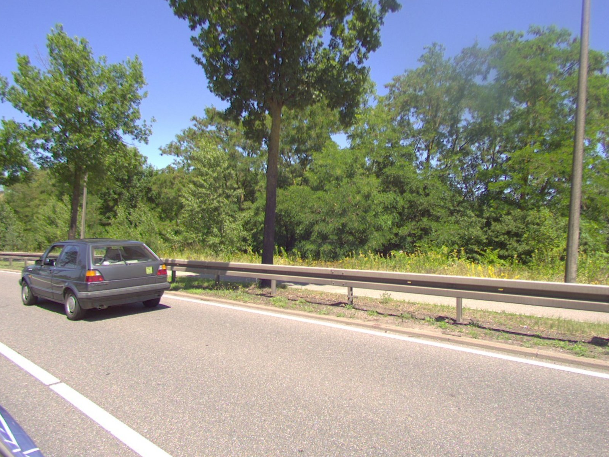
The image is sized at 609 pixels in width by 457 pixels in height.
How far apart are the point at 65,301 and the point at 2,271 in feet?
46.4

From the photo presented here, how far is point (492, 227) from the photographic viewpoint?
17227mm

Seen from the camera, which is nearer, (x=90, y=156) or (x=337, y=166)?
(x=90, y=156)

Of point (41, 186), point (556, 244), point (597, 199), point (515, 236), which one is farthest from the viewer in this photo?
point (41, 186)

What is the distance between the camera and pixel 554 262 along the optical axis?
39.9ft

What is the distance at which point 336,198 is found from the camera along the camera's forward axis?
18.4 m

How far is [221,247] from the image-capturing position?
23517mm

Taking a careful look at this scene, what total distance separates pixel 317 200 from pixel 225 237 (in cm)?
735

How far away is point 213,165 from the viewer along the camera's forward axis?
22.2 m

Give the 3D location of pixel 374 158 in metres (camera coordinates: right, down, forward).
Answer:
(3.60, -3.50, 19.56)

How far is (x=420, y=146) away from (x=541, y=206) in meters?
9.57

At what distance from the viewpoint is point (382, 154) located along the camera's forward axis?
19640 mm

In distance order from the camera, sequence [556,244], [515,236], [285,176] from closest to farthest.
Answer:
[556,244]
[515,236]
[285,176]

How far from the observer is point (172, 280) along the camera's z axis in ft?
20.3

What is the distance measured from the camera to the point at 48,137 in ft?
50.0

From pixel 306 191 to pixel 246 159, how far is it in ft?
31.7

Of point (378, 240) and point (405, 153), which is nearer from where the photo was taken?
point (378, 240)

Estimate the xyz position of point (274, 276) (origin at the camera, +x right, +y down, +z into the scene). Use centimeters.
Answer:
(-62, 96, 787)

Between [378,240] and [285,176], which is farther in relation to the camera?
[285,176]

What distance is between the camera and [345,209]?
18309mm

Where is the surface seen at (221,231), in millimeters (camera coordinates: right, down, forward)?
(-5176, 190, 23692)

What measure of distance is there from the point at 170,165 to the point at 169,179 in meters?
1.85

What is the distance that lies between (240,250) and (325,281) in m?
17.0
